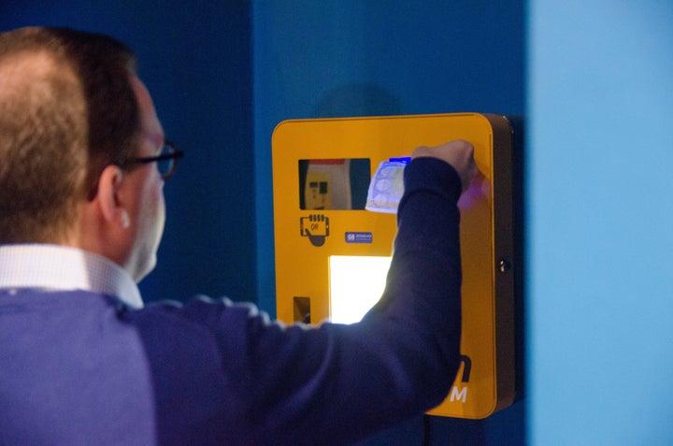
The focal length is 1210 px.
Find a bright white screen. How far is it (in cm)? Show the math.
Position in the image: (355, 285)
Edge pixels: (336, 323), (370, 256)
Size in the image = sqrt((370 - 336)^2 + (323 - 256)^2) = 75 px
Real size: about 10.5 cm
Depth = focal length * real size / size in the image = 1210 * 10.5 / 75 = 169.4 cm
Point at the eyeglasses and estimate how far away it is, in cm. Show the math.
Position in the image: (164, 160)
Edge pixels: (130, 161), (183, 155)
Size in the image = sqrt((183 - 130)^2 + (161 - 155)^2) = 53 px
Real size: about 5.9 cm
Depth = focal length * real size / size in the image = 1210 * 5.9 / 53 = 134.7 cm
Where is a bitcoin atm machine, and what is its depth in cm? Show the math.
Position in the image: (365, 239)
Edge pixels: (280, 124), (513, 349)
Size in the image = sqrt((513 - 280)^2 + (349 - 124)^2) = 324 px
Real size: about 45.0 cm
Depth = focal length * real size / size in the image = 1210 * 45.0 / 324 = 168.1 cm
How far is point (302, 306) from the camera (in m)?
1.757
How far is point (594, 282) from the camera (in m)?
1.668
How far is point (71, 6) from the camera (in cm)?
161.5
